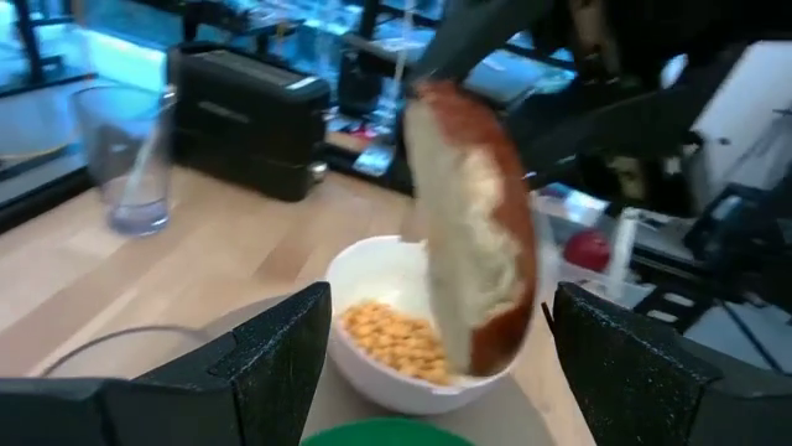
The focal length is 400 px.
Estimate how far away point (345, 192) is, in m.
0.656
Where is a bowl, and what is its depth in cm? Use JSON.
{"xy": [378, 268], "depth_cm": 42.0}
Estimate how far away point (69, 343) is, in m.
0.333
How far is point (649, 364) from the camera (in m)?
0.067
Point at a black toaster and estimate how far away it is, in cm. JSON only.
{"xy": [251, 105], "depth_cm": 52.5}
